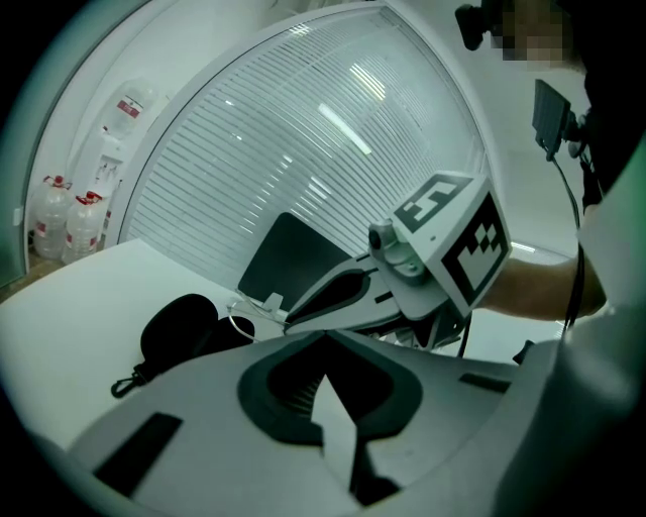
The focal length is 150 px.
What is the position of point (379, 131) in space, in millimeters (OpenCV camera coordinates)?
(181, -411, 391)

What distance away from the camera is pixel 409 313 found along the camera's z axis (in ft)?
0.250

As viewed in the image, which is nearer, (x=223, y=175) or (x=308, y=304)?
(x=308, y=304)

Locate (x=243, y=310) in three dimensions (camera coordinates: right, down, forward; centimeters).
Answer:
(-18.3, 11.9, 31.9)

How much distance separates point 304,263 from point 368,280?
271mm

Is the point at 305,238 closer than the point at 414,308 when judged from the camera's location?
No

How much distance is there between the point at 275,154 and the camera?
315 mm

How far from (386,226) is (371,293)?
53 mm

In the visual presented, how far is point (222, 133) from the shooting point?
0.255 metres

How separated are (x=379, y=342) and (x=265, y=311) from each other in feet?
1.154

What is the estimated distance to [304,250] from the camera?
0.368m

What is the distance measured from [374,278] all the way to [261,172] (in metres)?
0.350

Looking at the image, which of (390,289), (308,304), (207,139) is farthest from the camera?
(207,139)

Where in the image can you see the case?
(186, 328)

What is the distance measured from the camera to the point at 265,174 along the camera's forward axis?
1.056 feet

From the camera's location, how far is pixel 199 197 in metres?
0.281

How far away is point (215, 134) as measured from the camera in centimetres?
24.9

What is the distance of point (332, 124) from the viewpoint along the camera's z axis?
13.30 inches
